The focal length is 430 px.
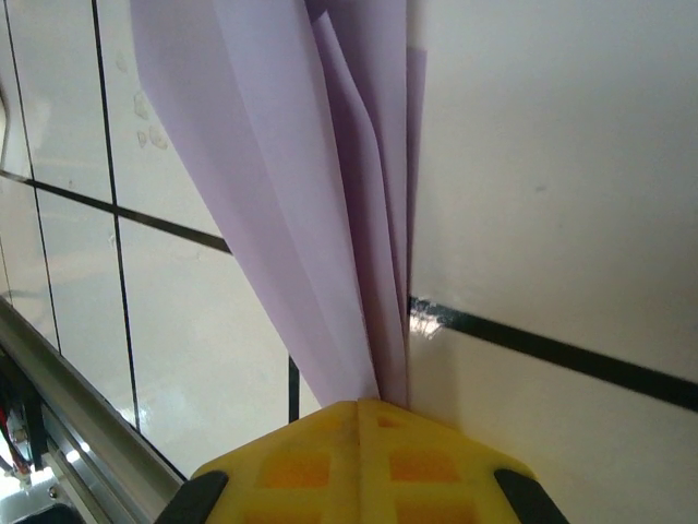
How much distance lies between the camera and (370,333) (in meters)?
0.089

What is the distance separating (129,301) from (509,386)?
151mm

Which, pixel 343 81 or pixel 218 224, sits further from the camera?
pixel 218 224

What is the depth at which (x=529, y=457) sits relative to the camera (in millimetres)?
72

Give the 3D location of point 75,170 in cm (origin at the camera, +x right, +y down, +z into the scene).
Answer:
(-11.6, -4.1, 18.1)

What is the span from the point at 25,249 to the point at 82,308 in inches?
3.48

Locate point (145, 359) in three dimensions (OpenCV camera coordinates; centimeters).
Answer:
(-8.1, 3.7, 17.1)

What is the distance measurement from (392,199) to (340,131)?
17mm

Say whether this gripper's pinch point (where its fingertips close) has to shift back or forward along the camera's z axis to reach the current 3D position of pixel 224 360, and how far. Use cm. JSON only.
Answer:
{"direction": "forward", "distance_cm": 3.8}

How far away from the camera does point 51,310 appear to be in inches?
9.75

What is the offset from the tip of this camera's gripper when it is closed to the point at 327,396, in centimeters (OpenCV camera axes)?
(-0.7, -0.4, 0.9)

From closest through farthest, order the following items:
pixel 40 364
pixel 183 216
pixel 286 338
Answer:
pixel 286 338 → pixel 183 216 → pixel 40 364

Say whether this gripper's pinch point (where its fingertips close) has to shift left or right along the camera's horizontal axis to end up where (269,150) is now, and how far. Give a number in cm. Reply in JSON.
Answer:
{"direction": "left", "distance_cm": 2.0}

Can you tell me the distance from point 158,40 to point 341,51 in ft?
0.228

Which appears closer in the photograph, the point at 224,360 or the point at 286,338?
the point at 286,338

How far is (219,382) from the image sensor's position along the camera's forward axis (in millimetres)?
135

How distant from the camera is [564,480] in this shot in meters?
0.069

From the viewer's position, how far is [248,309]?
11.7 centimetres

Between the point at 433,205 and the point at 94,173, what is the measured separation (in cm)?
15.1

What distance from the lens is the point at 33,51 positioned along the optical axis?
18.7 cm

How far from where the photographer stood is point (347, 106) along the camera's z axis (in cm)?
8.1

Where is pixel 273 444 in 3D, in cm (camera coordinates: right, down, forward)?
(-1.3, 3.0, 7.2)

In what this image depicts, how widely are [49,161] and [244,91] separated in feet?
0.510

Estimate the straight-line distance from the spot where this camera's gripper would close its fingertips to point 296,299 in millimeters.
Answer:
32

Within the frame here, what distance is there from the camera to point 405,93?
0.238 ft

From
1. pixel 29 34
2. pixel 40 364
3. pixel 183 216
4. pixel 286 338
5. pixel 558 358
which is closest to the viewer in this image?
pixel 558 358
